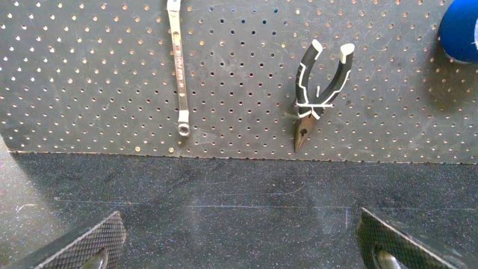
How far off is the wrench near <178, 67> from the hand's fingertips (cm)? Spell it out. twenty-five centimetres
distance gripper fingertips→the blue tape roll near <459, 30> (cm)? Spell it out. thirty-five centimetres
